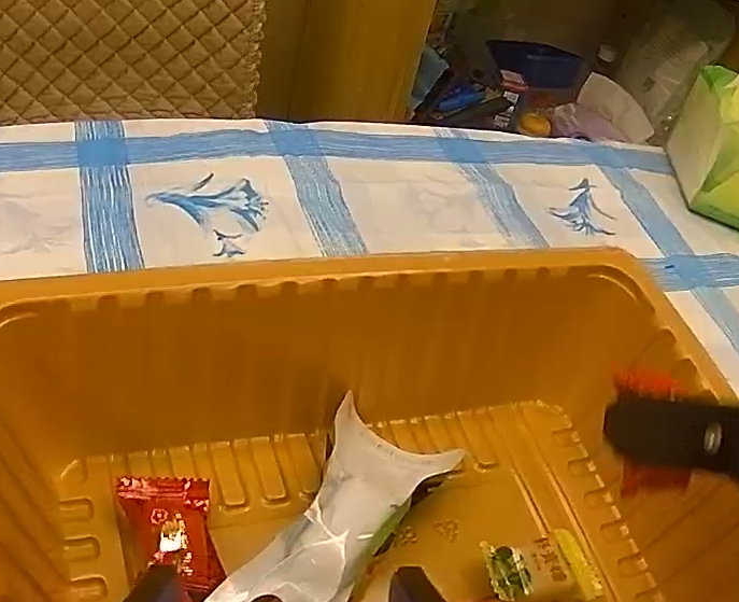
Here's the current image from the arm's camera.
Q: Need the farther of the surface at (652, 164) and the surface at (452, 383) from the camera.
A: surface at (652, 164)
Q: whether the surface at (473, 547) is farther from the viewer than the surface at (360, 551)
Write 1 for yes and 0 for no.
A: 1
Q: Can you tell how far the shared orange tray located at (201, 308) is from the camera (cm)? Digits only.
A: 26.6
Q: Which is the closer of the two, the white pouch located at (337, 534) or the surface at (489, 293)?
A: white pouch located at (337, 534)
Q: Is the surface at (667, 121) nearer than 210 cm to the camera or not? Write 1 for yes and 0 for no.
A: 1
